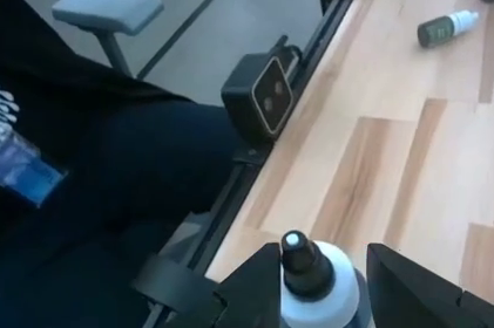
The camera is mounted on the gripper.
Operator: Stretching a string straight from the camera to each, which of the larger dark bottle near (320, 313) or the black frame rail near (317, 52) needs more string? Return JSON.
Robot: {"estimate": "the black frame rail"}
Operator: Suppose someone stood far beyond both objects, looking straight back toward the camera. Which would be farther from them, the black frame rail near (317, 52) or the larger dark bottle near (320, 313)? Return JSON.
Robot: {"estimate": "the larger dark bottle"}
